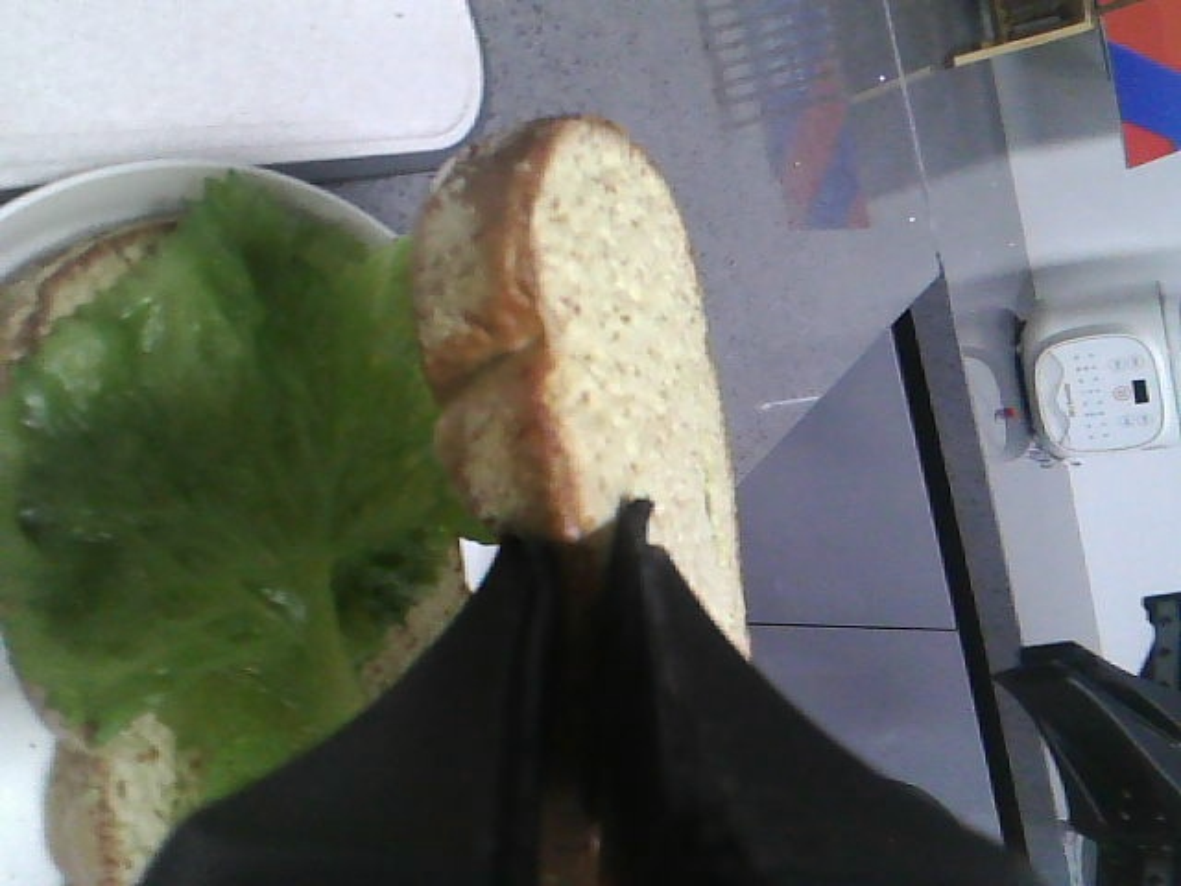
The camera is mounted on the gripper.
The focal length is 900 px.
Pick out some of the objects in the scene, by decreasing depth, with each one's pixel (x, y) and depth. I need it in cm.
- white electrical device: [1100, 375], 112.0 cm
- white cutting board: [85, 83], 20.0 cm
- green lettuce leaf: [222, 486], 17.9 cm
- white plate: [54, 216], 17.7 cm

